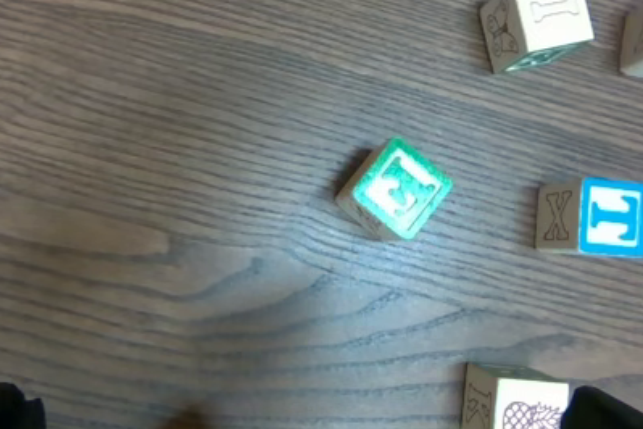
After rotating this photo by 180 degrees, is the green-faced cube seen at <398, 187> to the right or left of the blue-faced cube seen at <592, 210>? Right.
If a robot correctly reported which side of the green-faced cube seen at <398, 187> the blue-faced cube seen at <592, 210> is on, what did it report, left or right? Right.
